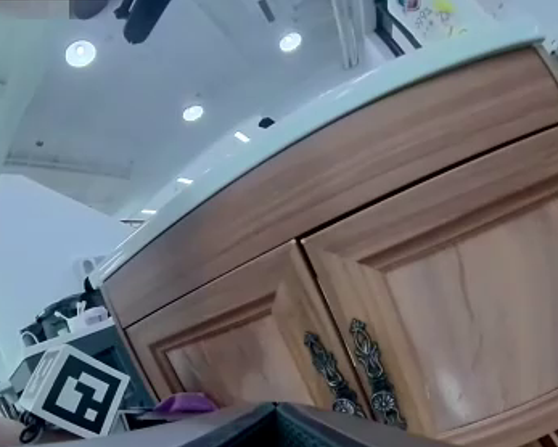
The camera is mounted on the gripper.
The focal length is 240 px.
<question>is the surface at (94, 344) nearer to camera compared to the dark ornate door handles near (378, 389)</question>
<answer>No</answer>
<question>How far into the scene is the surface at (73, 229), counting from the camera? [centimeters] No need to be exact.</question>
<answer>335 cm, roughly.</answer>
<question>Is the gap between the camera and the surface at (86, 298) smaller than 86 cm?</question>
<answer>No</answer>
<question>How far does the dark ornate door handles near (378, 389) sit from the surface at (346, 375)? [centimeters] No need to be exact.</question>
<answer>Just about 3 cm.</answer>
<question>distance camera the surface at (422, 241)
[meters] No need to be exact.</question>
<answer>Somewhere near 0.17 m.</answer>
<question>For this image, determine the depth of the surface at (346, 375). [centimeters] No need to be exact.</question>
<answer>18 cm, roughly.</answer>
